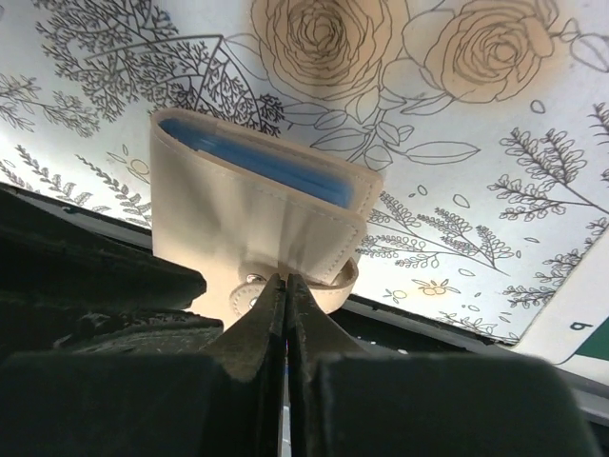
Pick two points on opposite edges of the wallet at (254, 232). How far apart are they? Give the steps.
True size ≈ 7.6 cm
Edge pixels: (154, 201), (356, 265)
Size in pixels = sqrt((356 - 154)^2 + (265 - 201)^2) = 212 px
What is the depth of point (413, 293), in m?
0.18
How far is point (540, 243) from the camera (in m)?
0.14
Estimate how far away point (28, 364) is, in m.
0.03
